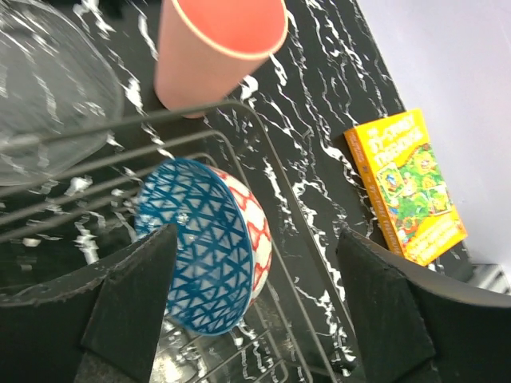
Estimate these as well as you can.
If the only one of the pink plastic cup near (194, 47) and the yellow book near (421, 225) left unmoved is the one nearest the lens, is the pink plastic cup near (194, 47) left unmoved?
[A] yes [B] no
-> A
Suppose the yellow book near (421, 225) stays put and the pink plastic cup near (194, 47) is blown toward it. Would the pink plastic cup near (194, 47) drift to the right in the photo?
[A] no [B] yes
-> B
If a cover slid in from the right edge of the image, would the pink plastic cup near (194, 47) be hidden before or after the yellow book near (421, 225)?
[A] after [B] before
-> A
